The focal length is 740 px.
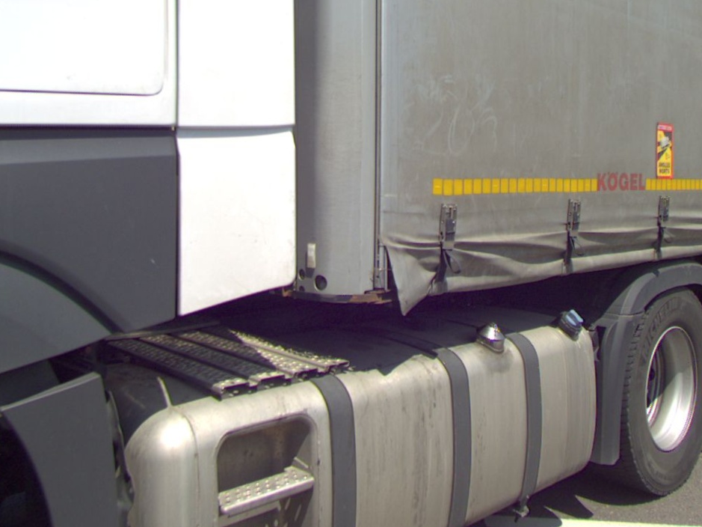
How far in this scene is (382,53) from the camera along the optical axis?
197cm

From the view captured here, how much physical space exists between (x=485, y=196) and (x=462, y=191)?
277 millimetres

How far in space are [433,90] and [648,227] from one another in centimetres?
159

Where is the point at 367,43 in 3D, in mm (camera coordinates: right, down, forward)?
(45, -570, 1964)

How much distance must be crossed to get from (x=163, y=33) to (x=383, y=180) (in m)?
0.74

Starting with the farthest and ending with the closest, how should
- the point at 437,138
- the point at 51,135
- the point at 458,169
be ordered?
1. the point at 458,169
2. the point at 437,138
3. the point at 51,135

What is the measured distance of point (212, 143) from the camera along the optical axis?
5.61 feet

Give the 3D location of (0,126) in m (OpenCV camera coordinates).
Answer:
(-0.71, -0.27, 1.45)

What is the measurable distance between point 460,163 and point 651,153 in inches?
51.6

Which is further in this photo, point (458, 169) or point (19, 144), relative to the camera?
point (458, 169)

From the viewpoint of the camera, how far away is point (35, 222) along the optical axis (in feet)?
4.86

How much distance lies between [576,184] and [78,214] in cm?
201

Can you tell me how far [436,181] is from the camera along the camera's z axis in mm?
2413

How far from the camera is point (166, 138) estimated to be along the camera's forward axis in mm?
1755

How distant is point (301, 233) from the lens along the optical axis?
2702 millimetres

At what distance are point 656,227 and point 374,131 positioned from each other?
176cm

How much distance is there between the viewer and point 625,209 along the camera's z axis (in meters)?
3.25

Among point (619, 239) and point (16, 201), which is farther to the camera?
point (619, 239)

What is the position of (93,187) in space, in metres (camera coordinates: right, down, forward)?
(-0.57, -0.16, 1.59)

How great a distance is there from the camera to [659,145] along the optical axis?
11.3ft

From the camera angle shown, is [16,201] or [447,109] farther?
[447,109]

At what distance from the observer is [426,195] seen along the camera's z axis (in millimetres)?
2338

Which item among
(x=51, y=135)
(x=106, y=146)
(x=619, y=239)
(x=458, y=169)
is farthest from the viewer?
(x=619, y=239)
